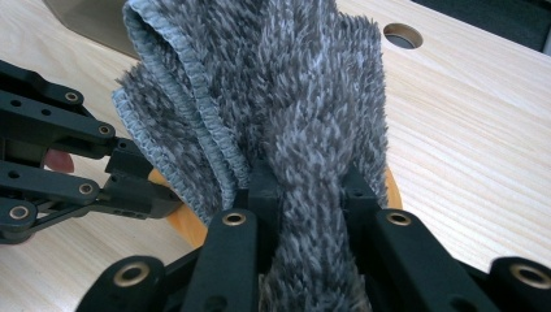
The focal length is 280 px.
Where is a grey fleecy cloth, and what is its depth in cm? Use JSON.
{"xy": [255, 82], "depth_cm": 9.4}
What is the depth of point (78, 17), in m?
0.28
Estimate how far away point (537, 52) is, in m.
0.36
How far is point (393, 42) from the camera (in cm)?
34.9
